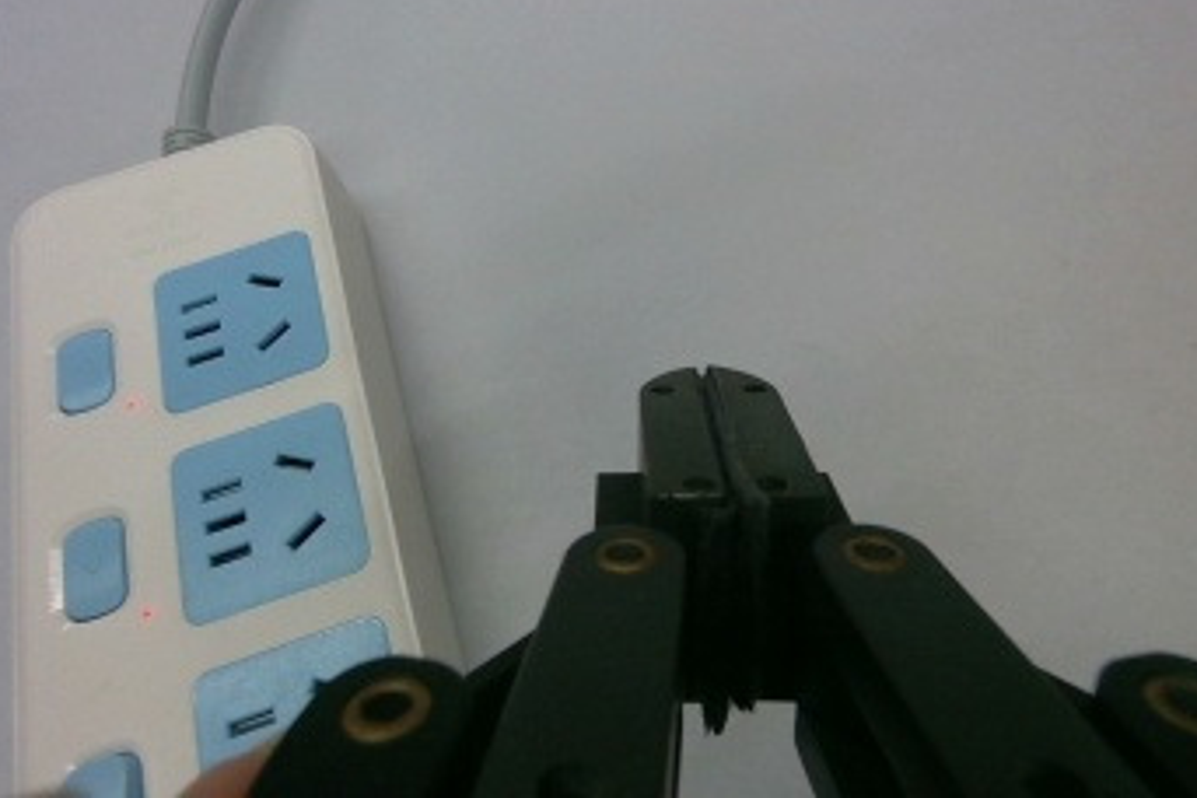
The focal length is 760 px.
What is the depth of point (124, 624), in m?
0.134
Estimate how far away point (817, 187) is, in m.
0.194
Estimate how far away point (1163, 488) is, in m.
0.160
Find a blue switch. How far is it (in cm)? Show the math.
Position in the image: (96, 579)
Edges: (96, 519), (96, 617)
Apparent size = 617 - 519 = 98 px
Real size ~ 1.8 cm
Distance = focal length * real size / apparent size = 760 * 1.8 / 98 = 14.0 cm
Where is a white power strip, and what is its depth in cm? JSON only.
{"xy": [229, 561], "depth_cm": 13.6}
